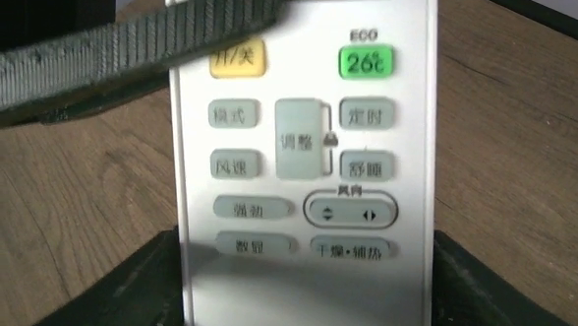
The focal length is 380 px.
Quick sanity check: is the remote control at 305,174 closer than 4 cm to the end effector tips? Yes
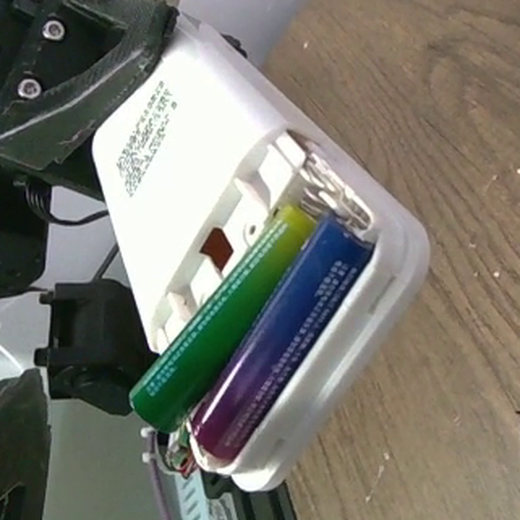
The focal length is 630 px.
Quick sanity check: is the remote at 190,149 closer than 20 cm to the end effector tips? Yes
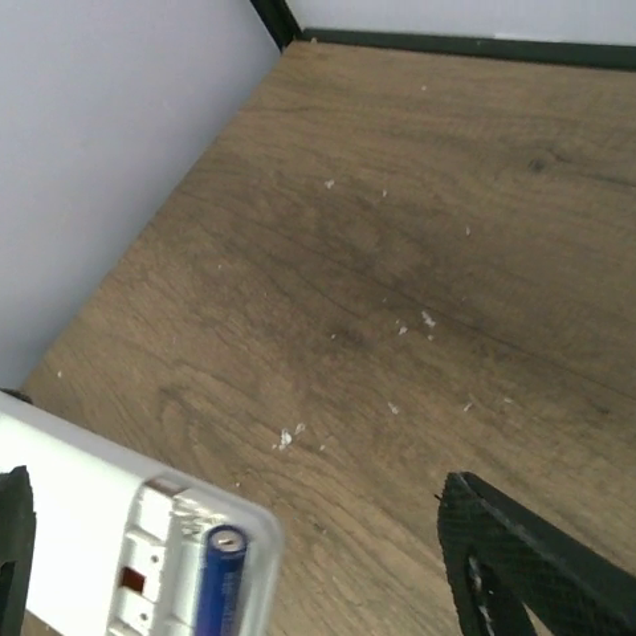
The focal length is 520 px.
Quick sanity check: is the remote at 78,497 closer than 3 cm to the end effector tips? No
